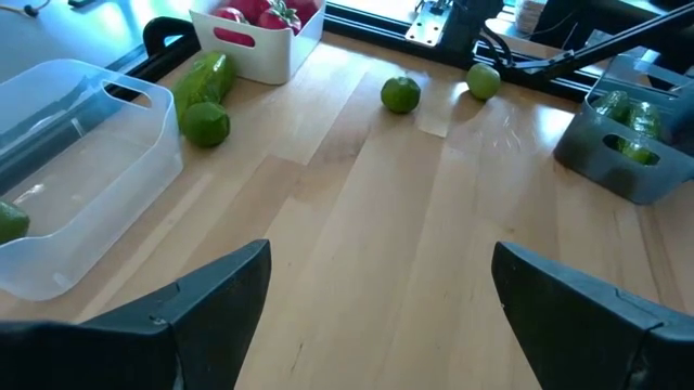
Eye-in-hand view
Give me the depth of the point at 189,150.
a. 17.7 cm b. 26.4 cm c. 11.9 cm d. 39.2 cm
d
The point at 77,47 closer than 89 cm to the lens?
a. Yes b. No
b
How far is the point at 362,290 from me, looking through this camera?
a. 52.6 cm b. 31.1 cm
b
